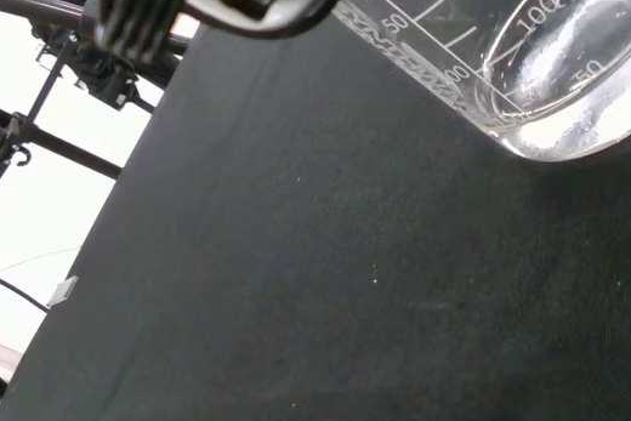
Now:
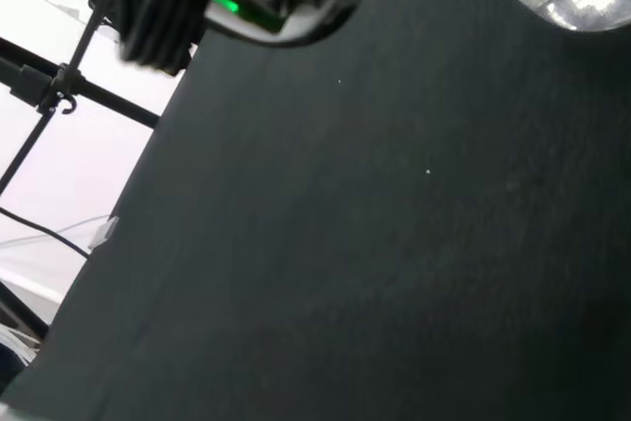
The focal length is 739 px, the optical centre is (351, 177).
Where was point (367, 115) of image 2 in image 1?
[321, 216]
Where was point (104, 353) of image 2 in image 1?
[69, 419]
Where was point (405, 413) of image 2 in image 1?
out of view
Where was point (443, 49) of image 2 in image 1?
[387, 166]
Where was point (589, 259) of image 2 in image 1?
[495, 378]
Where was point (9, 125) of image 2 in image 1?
out of view
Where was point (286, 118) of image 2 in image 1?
[247, 203]
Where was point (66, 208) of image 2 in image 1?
[8, 246]
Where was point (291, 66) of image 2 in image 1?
[251, 150]
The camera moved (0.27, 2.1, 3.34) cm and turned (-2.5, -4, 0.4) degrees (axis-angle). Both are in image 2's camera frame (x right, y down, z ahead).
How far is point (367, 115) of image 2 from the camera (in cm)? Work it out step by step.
Same point in image 1: (321, 216)
Lens distortion: small
Corrected for the turn = (321, 216) rotated by (2.5, 4, -0.4) degrees = (373, 184)
Parallax in y = 184 - 115 = 69 px
Pixels from centre = 184 - 177 = 7 px
Depth = (focal length * move down - pixels from centre * move ahead) / parallax = (739 * 2.1 - 7 * 3.34) / 69 = (1551.9 - 23.38) / 69 = 1528.52 / 69 = 22.2 cm
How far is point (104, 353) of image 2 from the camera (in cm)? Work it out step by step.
Same point in image 1: (69, 419)
Lens distortion: small
Corrected for the turn = (69, 419) rotated by (2.5, 4, -0.4) degrees = (131, 380)
Parallax in x = 131 - 104 = 27 px
Pixels from centre = 131 - 351 = -220 px
Depth = (focal length * move right - pixels from centre * move ahead) / parallax = (739 * 0.27 - (-220) * 3.34) / 27 = (199.53 - (-734.8)) / 27 = 934.33 / 27 = 34.6 cm
